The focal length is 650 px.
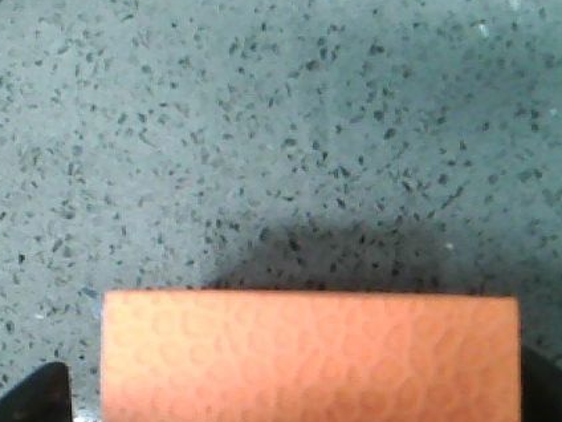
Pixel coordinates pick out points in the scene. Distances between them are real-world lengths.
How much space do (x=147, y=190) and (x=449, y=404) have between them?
3.85 inches

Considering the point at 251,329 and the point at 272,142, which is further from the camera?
the point at 272,142

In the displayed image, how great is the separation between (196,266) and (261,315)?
0.222ft

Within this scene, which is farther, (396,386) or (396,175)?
(396,175)

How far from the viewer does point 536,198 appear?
6.07 inches

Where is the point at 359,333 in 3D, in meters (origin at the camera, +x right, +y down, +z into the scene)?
(0.011, 0.017, 0.092)

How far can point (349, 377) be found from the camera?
3.61 inches

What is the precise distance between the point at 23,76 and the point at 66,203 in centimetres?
3.5

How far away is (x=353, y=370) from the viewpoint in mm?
92

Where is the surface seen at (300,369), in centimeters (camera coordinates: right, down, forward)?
(0.3, 2.3, 9.3)

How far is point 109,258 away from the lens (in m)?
0.161

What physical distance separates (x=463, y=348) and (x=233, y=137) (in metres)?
0.090

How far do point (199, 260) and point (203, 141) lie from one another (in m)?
0.030

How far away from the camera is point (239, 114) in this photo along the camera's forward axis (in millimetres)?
164

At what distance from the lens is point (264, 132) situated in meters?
0.163

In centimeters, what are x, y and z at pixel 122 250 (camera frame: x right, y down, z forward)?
(-3.9, 1.0, 16.1)

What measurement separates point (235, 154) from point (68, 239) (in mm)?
47

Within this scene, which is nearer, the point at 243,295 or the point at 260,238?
the point at 243,295

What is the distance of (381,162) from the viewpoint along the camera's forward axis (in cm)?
15.9

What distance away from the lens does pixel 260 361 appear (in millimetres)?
93

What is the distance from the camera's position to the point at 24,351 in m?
0.160
